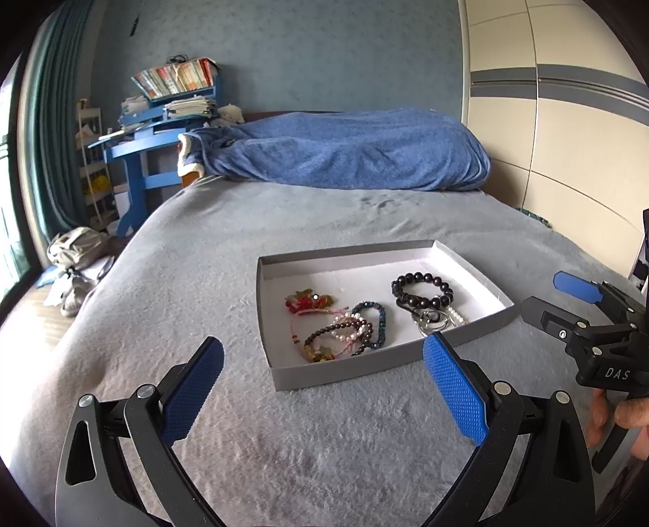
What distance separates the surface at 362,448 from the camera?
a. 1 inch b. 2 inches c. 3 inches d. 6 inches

d.

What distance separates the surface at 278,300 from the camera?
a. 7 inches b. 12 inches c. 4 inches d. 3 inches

b.

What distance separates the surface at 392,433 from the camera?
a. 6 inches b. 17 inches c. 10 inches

a.

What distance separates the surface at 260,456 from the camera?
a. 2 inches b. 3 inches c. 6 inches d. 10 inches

c.

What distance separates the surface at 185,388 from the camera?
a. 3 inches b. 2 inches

a.

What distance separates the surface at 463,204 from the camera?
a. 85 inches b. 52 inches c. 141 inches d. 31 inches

d.

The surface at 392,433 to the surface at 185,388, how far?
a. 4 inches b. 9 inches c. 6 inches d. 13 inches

c.

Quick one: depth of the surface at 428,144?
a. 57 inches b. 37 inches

b.

